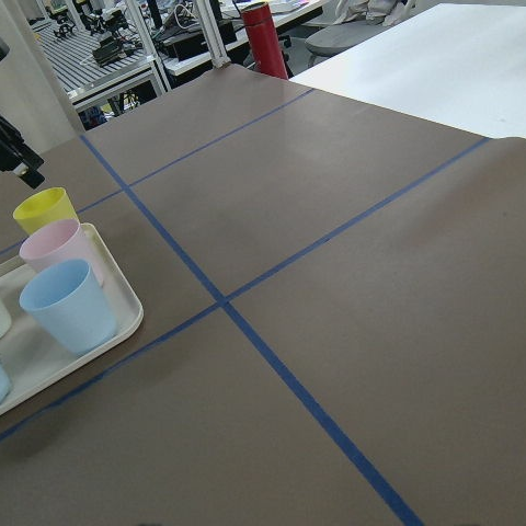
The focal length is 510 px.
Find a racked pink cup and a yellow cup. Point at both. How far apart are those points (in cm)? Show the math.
Racked pink cup: pixel (59, 241), depth ~ 62.3 cm
Yellow cup: pixel (49, 205), depth ~ 70.4 cm
Gap in the image plane ~ 7.0 cm
Depth gap = 70.4 - 62.3 = 8.1 cm
Total distance = sqrt(gap in the image plane**2 + depth gap**2) = sqrt(7.0**2 + 8.1**2) = 10.7 cm
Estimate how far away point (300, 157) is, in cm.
75.2
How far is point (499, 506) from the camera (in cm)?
31.2
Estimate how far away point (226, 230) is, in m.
0.656
